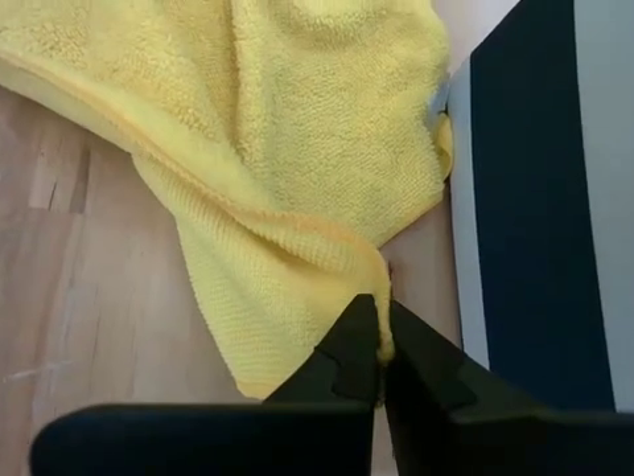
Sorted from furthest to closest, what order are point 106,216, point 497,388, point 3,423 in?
point 106,216
point 3,423
point 497,388

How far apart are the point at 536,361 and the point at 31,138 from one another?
214 mm

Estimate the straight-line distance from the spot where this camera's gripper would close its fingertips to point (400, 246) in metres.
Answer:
0.114

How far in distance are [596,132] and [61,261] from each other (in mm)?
198

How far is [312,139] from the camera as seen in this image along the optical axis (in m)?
0.193

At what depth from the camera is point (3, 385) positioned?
14.4cm

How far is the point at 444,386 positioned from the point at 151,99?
0.143 metres

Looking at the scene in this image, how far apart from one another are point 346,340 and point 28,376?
128mm

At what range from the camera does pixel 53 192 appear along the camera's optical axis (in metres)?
0.162

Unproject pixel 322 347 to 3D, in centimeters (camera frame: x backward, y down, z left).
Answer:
(-7.5, 1.9, -0.1)

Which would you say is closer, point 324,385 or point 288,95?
point 324,385

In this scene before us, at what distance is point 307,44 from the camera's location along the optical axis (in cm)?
19.1

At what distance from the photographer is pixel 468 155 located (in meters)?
0.219

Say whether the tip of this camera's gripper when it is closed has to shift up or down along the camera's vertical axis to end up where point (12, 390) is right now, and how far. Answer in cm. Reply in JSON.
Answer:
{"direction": "down", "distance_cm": 3.2}

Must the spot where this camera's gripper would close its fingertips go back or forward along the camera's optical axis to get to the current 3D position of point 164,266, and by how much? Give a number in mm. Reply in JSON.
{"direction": "forward", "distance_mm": 63}

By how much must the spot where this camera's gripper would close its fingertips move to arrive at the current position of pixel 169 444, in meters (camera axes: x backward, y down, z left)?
(0.073, -0.002, 0.028)

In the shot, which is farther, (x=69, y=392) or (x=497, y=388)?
(x=69, y=392)

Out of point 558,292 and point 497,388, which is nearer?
point 497,388

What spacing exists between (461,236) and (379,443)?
0.361ft

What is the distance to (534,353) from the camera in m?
0.169

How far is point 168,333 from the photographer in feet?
0.549

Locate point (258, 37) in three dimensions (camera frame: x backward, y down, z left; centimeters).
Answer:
(-17.8, -8.3, 2.4)

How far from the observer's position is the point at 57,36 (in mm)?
158

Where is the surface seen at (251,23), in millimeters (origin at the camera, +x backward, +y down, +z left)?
(-178, -89, 27)

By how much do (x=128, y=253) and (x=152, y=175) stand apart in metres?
0.032

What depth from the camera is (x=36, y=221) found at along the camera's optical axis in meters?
0.158

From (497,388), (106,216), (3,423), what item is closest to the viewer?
(497,388)
